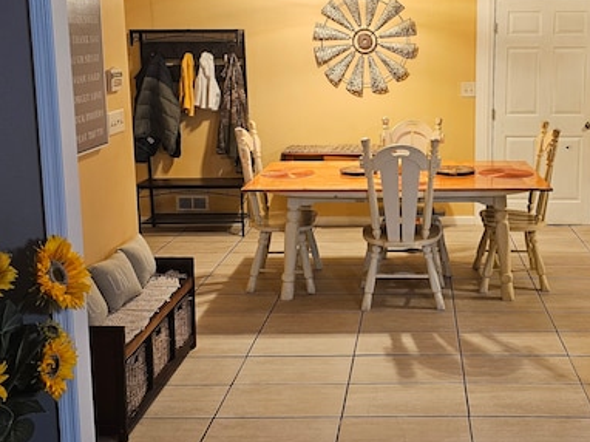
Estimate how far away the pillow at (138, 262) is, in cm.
354.9
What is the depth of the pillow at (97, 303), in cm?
294.1
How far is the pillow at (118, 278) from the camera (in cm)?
321.7
